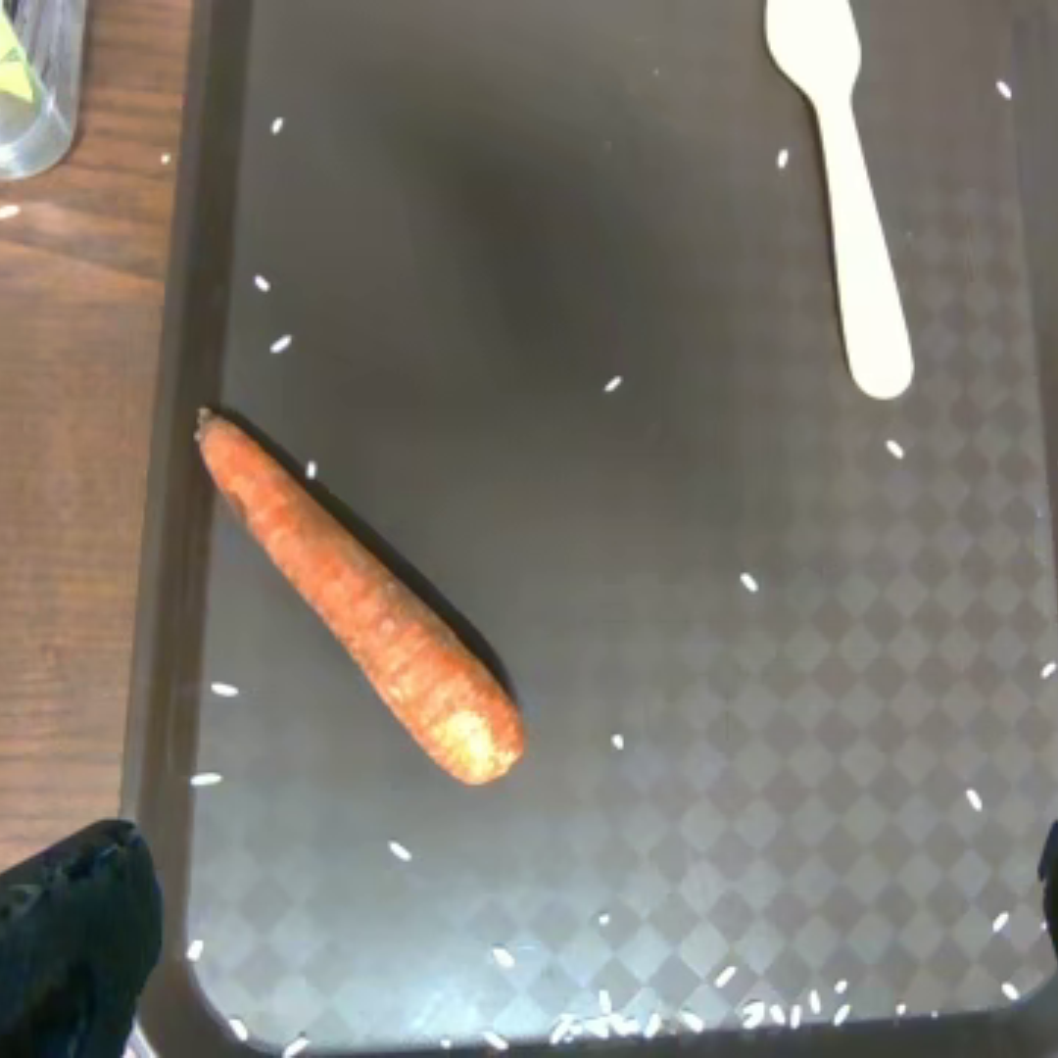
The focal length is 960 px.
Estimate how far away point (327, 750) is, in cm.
26.9
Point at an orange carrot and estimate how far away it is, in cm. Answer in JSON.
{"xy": [362, 598], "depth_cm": 25.5}
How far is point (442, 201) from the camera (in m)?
0.303
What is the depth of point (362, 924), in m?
0.263
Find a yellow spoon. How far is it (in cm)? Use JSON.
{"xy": [850, 177], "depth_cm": 32.5}
